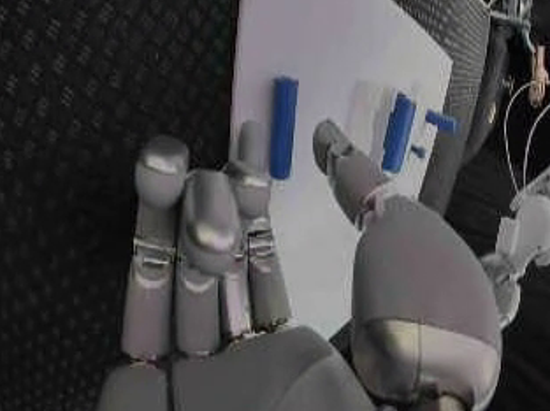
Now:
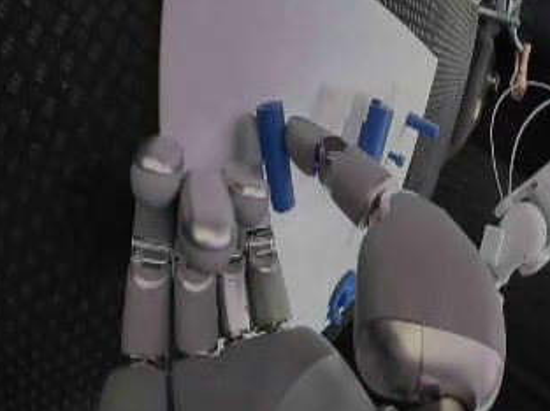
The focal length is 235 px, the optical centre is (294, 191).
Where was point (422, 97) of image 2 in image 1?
[439, 96]
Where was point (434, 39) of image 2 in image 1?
[449, 42]
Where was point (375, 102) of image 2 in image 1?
[400, 95]
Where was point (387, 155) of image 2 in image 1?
[410, 148]
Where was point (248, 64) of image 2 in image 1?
[293, 56]
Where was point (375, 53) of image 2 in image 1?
[396, 52]
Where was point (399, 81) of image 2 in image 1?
[419, 79]
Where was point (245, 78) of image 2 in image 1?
[290, 67]
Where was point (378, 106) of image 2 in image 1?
[403, 99]
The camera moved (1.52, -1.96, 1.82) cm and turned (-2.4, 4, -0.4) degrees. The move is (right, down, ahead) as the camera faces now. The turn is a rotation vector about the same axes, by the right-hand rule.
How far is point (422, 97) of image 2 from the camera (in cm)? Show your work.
In image 1: (439, 96)
Lens distortion: too large to triangulate
Depth by eye ≈ 31.6 cm
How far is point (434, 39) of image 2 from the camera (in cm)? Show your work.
In image 1: (449, 42)
Lens distortion: too large to triangulate
Depth by eye ≈ 28.9 cm
